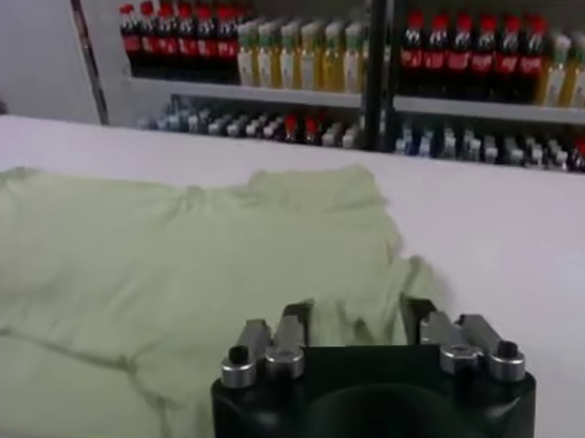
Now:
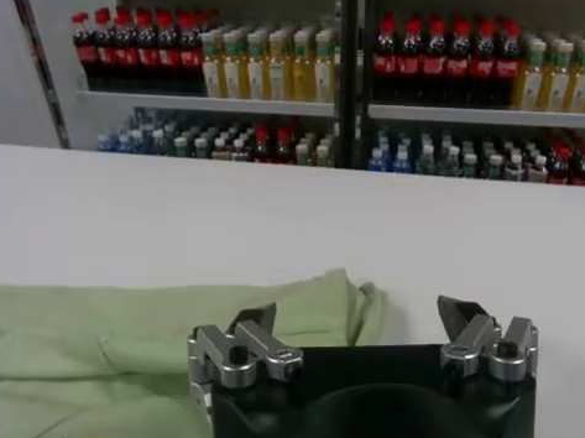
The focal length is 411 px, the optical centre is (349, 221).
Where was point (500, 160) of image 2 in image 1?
[521, 155]
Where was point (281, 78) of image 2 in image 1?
[311, 69]
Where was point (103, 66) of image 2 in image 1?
[146, 55]
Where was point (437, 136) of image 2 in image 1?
[459, 130]
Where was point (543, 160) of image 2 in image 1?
[564, 156]
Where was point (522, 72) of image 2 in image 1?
[546, 69]
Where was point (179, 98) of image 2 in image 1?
[215, 86]
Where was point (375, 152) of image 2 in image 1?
[398, 144]
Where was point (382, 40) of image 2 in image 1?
[410, 35]
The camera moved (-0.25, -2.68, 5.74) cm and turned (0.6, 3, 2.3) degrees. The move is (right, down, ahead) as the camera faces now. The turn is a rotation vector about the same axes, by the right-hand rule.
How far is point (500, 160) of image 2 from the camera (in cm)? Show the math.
Same point in image 1: (521, 155)
Lens distortion: small
Without the rotation = (521, 155) rotated by (-0.6, -3, -2.3) degrees = (493, 154)
Parallax in x = 493 - 500 = -7 px, too small to triangulate
Depth ≈ 130.6 cm
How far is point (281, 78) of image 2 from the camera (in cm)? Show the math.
Same point in image 1: (311, 69)
Lens distortion: small
Without the rotation = (311, 69) rotated by (-0.6, -3, -2.3) degrees = (283, 75)
Parallax in y = 75 - 78 = -3 px, too small to triangulate
Depth ≈ 128.6 cm
